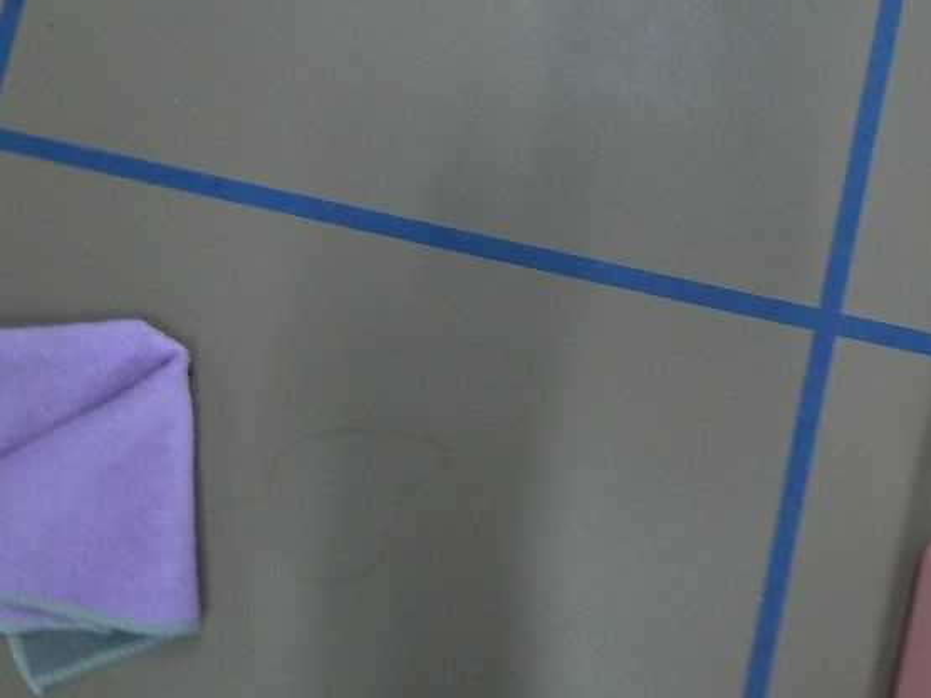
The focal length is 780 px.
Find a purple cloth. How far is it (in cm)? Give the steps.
Pixel: (98, 551)
Edges: (89, 325), (101, 664)
Size in pixels = √((101 - 89)² + (664 - 325)²) = 339 px
Physical size ≈ 15.3 cm
Depth = focal length × physical size / size in pixels = 780 × 15.3 / 339 = 35.2 cm
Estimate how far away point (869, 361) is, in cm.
34.3
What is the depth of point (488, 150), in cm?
35.4
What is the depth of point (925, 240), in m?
0.35
